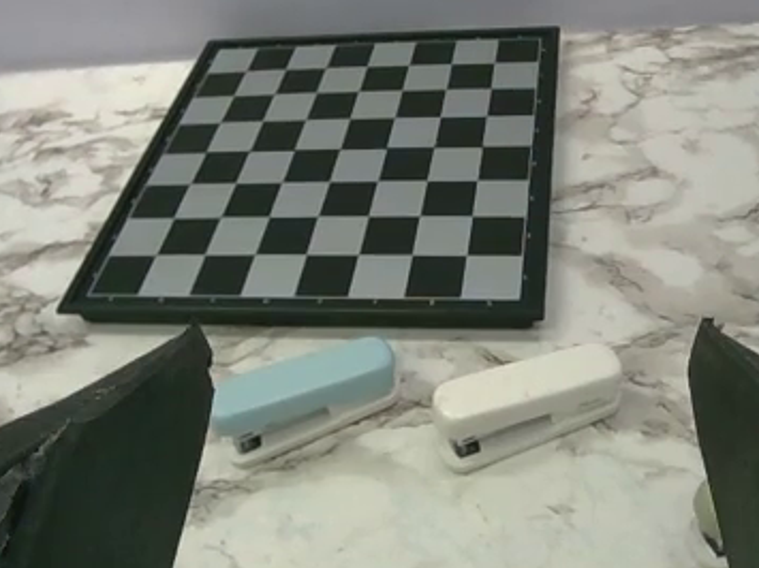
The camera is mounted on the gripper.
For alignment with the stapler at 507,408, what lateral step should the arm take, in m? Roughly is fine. 0.02 m right, approximately.
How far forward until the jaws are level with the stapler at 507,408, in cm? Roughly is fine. About 13 cm along the axis.
